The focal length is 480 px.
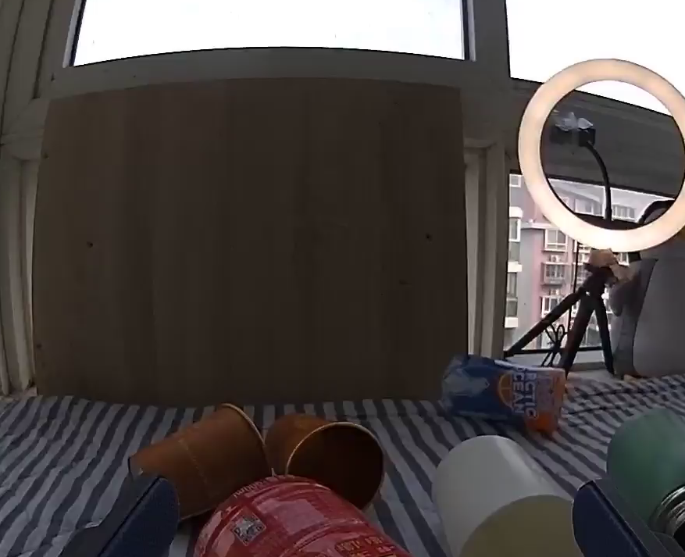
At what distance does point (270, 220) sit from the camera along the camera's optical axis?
0.560 meters

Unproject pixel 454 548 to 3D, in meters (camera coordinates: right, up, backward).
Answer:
(0.056, -0.136, -0.212)

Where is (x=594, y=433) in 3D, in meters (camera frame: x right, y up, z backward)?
(0.255, -0.153, -0.424)

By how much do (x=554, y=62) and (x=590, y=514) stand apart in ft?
2.559

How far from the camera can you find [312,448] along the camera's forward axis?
0.304 metres

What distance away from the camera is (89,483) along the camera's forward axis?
33.0 cm

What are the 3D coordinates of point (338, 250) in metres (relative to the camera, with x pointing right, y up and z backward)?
(-0.005, 0.033, -0.566)

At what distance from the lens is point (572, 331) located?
58.8 cm

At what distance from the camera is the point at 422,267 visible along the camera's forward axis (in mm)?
576

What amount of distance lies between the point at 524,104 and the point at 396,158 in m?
0.230

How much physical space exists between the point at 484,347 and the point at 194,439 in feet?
1.566

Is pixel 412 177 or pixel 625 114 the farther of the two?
pixel 625 114

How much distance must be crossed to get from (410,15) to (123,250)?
0.513m

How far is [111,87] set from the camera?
1.883 ft

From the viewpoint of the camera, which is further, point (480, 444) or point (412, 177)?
point (412, 177)

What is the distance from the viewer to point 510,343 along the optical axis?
0.701 meters

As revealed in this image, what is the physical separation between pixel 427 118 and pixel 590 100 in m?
0.277

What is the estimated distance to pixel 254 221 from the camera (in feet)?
1.830

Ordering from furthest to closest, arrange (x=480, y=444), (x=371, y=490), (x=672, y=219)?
(x=672, y=219) → (x=371, y=490) → (x=480, y=444)

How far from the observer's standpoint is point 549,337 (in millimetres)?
643

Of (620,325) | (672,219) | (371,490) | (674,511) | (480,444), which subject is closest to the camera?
(674,511)

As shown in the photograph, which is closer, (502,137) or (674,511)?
(674,511)

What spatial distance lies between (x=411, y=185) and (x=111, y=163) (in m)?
0.374
